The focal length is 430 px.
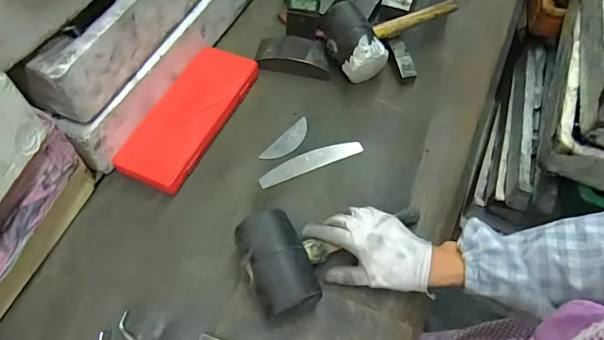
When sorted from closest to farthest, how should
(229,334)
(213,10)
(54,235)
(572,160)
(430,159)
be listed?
1. (229,334)
2. (54,235)
3. (430,159)
4. (213,10)
5. (572,160)

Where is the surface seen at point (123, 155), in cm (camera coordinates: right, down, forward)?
(-24.9, -2.0, 59.4)

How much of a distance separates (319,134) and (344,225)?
0.187 meters

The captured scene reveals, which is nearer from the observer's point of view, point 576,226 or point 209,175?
point 576,226

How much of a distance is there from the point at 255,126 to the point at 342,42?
189 millimetres

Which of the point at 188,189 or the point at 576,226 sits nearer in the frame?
the point at 576,226

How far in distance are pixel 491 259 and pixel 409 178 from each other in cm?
19.5

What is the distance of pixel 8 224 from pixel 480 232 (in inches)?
18.82

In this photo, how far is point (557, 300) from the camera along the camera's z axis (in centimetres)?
44.2

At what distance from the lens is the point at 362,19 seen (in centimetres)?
67.8

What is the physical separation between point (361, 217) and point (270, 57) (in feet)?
1.060

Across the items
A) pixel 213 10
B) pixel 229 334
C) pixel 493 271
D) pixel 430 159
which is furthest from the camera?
pixel 213 10

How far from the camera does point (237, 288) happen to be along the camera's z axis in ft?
1.701

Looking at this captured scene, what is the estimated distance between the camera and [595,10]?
2.978 ft

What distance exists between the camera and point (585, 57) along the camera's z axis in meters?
0.856

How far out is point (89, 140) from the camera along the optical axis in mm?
535

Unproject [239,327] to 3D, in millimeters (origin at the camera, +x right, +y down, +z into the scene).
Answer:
(-73, 182, 495)

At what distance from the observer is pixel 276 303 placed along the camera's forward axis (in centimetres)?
45.3

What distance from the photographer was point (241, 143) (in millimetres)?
633

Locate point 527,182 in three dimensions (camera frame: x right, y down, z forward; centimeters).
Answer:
(55.0, 3.0, 105.6)

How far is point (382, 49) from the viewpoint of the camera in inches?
26.16

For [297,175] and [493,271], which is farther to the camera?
[297,175]

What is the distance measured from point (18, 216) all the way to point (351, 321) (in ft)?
1.221
